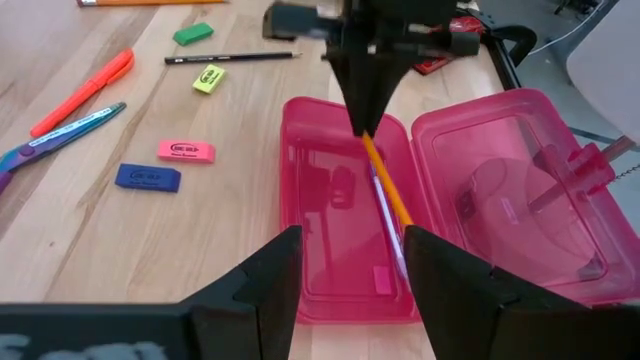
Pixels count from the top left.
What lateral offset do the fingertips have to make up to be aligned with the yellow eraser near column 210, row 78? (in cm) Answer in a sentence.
The TCP must translate sideways to align with the yellow eraser near column 210, row 78, by 13.8 cm to the left.

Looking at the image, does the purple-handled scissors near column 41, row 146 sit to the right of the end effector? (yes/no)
No

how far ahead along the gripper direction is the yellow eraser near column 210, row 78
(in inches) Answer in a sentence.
Projected onto the approach axis, the distance from the fingertips to the yellow eraser near column 210, row 78 comes to 11.4 in.

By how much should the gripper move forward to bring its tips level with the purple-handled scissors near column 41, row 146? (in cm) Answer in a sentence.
In the pointing direction, the distance still to close between the jaws and the purple-handled scissors near column 41, row 146 is 16.7 cm.

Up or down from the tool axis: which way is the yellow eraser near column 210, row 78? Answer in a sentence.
For pointing at the yellow eraser near column 210, row 78, the required vertical shift in gripper coordinates is up.

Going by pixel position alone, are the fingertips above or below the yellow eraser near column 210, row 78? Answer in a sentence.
In the picture, the fingertips are below the yellow eraser near column 210, row 78.

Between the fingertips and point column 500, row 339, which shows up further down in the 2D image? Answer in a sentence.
In the 2D image, point column 500, row 339 appears further down.

